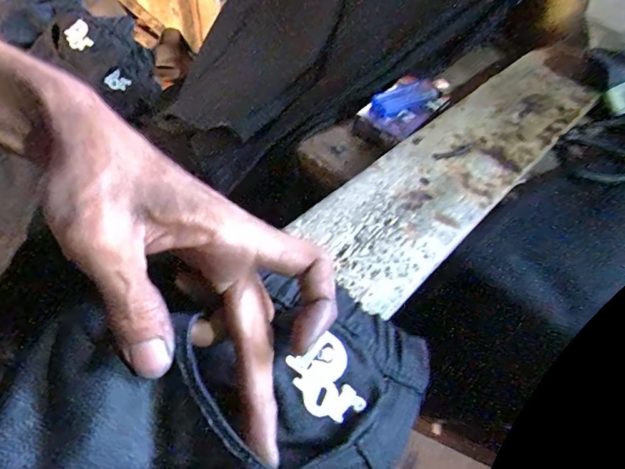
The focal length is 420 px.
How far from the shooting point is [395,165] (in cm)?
34.2

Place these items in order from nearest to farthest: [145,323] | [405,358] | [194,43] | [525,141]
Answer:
[145,323]
[405,358]
[525,141]
[194,43]

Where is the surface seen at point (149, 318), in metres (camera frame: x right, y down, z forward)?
(-0.071, 0.037, 0.183)

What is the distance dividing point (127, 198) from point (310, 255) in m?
0.081

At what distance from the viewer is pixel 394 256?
289mm

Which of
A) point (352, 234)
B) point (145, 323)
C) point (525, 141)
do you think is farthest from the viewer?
point (525, 141)

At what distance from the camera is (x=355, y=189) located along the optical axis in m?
0.320

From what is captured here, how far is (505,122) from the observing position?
39.6cm

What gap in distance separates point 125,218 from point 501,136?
33.7 centimetres

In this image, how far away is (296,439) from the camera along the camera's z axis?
0.646ft

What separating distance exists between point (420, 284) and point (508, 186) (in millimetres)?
126

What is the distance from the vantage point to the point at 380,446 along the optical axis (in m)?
0.197

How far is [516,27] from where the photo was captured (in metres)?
0.471

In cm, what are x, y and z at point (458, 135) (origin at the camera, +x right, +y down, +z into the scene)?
(13.1, -8.9, 37.7)

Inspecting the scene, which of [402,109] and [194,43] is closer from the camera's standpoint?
[402,109]

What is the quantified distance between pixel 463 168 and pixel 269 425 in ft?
0.853

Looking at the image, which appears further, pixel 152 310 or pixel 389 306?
pixel 389 306

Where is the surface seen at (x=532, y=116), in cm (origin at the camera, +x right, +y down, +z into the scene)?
(21.5, -11.5, 41.2)

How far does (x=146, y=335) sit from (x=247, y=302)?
4.6 centimetres

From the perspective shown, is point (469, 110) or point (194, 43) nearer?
point (469, 110)

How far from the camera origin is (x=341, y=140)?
39.4 centimetres

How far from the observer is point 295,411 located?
200 mm

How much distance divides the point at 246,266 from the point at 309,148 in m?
0.217
